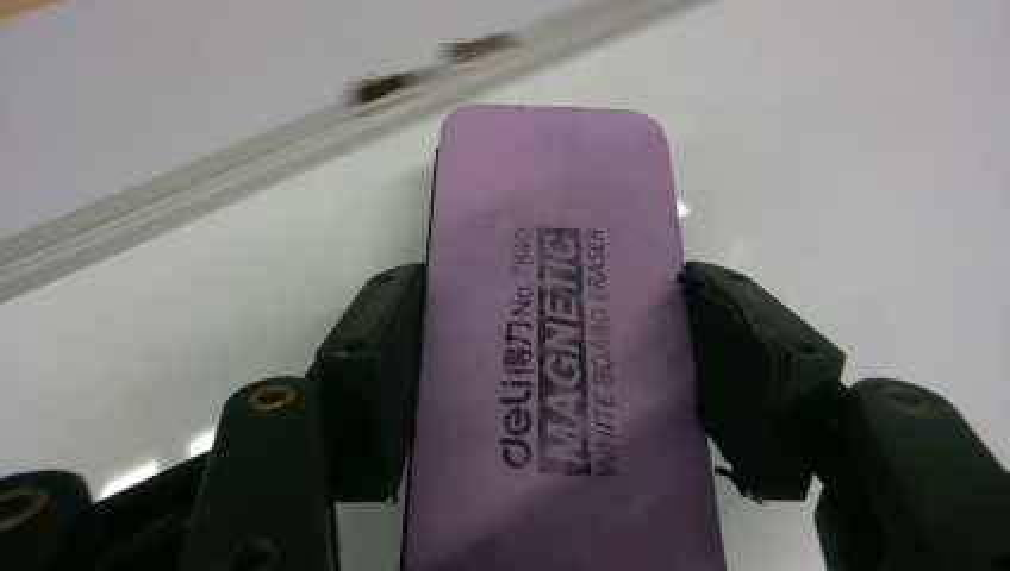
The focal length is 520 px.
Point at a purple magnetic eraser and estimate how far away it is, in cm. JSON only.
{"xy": [563, 465], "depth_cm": 7.8}
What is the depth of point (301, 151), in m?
0.147
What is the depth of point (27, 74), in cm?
17.3
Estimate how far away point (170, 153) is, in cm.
15.7
